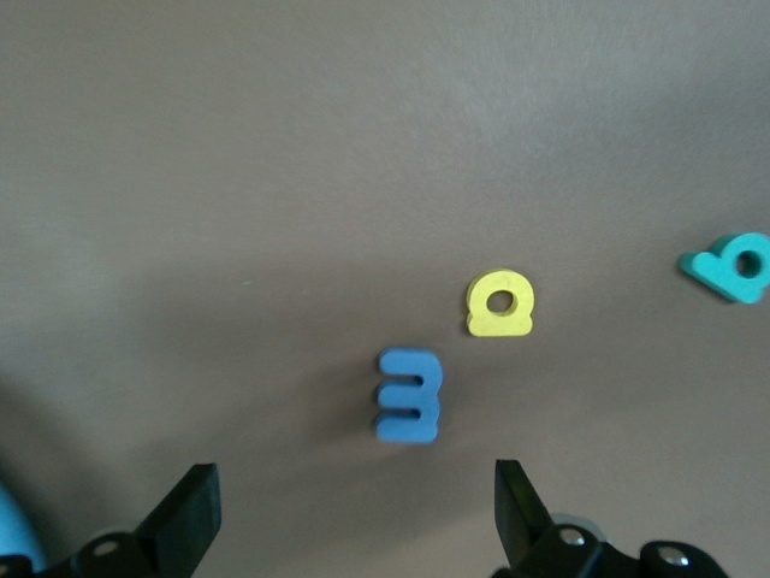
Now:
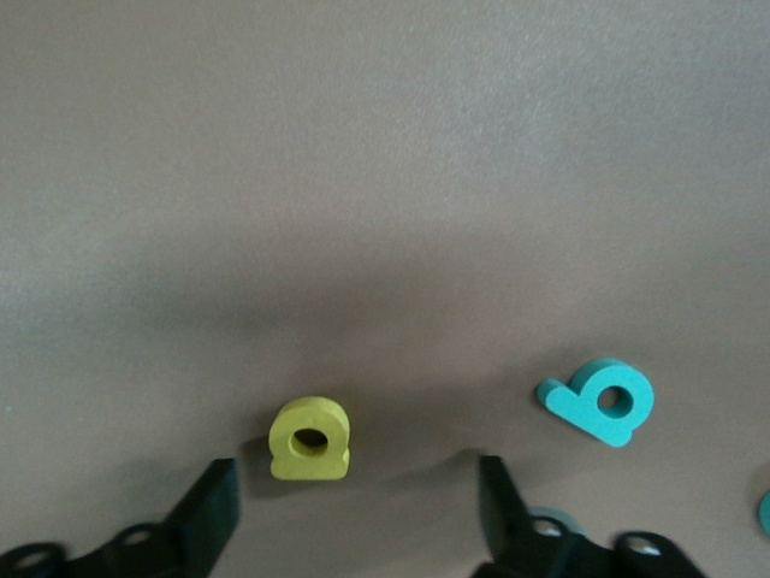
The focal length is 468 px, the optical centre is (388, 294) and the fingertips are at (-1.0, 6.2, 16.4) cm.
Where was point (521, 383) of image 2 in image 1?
[667, 254]
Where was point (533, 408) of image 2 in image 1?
[677, 276]
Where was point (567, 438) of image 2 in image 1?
[708, 298]
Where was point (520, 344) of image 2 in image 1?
[667, 220]
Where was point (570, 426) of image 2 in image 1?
[712, 286]
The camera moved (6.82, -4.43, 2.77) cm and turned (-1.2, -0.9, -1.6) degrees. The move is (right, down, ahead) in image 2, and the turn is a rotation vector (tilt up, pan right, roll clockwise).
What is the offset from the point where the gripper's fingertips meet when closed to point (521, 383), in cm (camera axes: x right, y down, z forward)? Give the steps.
Same point in image 1: (667, 254)
Lens distortion: small
Corrected for the turn = (667, 254) rotated by (1.2, 0.9, 1.6) degrees = (679, 252)
Disparity in x = 679 - 521 = 158 px
Pixels from centre = 679 - 388 = 291 px
Depth = (focal length * move right - pixels from centre * move ahead) / disparity = (468 * 6.82 - 291 * 2.77) / 158 = (3191.76 - 806.07) / 158 = 2385.69 / 158 = 15.1 cm
Right of the camera = (x - centre x) * depth / focal length = (521 - 388) * 15.1 / 468 = 4.3 cm
Down from the camera = (y - centre y) * depth / focal length = (383 - 294) * 15.1 / 468 = 2.9 cm
Offset = (right, down, depth) - fingertips = (4.3, 2.9, 15.1) - (-1.0, 6.2, 16.4) = (5.3, -3.3, -1.3) cm
Between the fingers? no
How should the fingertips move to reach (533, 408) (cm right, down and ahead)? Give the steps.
Same point in image 1: (677, 276)
Lens distortion: small
Corrected for the turn = (677, 276) rotated by (1.2, 0.9, 1.6) degrees = (688, 274)
Disparity in x = 688 - 533 = 155 px
Pixels from centre = 688 - 388 = 300 px
Depth = (focal length * move right - pixels from centre * move ahead) / disparity = (468 * 6.82 - 300 * 2.77) / 155 = (3191.76 - 831) / 155 = 2360.76 / 155 = 15.2 cm
Right of the camera = (x - centre x) * depth / focal length = (533 - 388) * 15.2 / 468 = 4.7 cm
Down from the camera = (y - centre y) * depth / focal length = (408 - 294) * 15.2 / 468 = 3.7 cm
Offset = (right, down, depth) - fingertips = (4.7, 3.7, 15.2) - (-1.0, 6.2, 16.4) = (5.7, -2.5, -1.2) cm
Between the fingers? no
